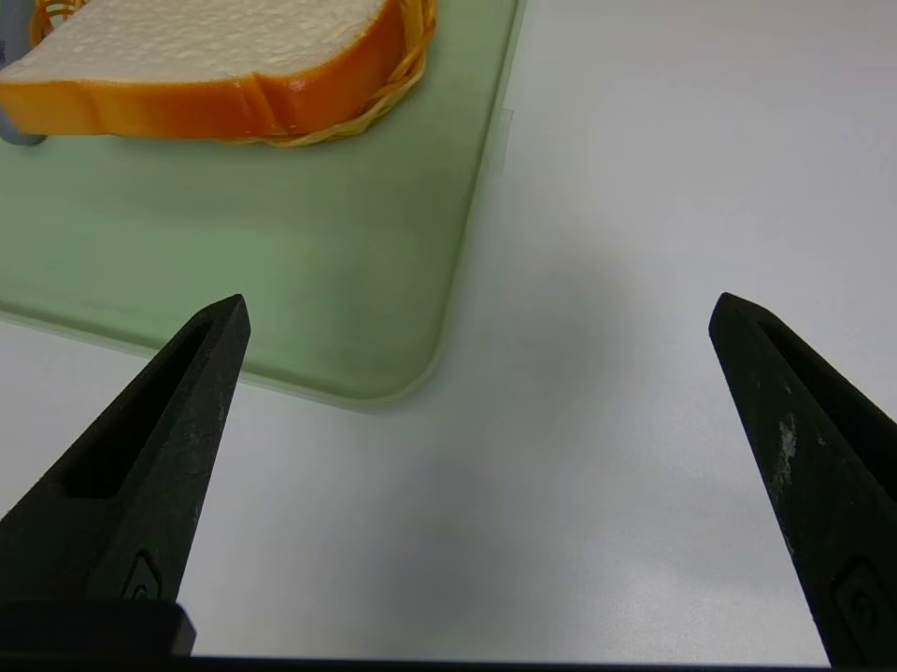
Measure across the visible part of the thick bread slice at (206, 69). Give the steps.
Actual size ≈ 13.9 cm
Edges: (3, 69), (392, 69)
Size in the image = 392 - 3 = 389 px
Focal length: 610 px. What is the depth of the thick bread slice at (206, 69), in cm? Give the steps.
Distance from the camera = focal length · actual size / size in the image = 610 · 13.9 / 389 = 21.8 cm
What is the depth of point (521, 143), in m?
0.259
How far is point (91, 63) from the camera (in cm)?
21.1
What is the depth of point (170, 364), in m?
0.096
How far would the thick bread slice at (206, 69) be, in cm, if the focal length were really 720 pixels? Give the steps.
Distance from the camera = focal length · actual size / size in the image = 720 · 13.9 / 389 = 25.7 cm
